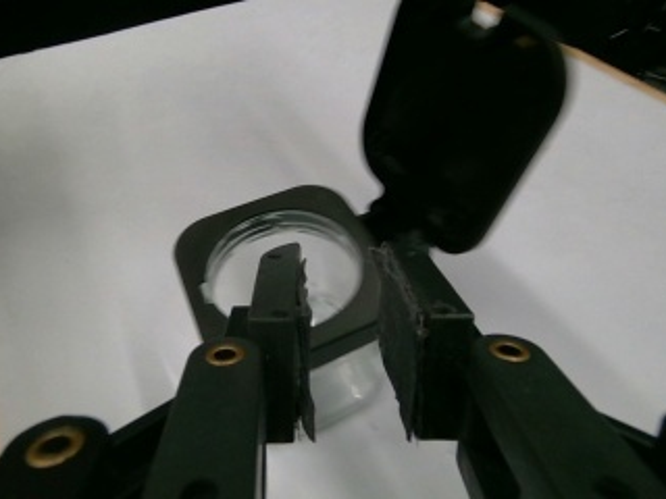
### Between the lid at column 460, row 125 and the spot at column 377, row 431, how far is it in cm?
Around 14.0 centimeters.

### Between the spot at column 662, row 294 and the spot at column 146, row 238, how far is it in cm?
Around 30.2 centimeters.

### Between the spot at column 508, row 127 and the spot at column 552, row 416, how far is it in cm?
Around 9.4 centimeters.

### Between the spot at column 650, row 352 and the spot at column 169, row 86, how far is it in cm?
Around 39.4 centimeters.

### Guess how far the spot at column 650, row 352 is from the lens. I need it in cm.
Around 23.7 centimeters.

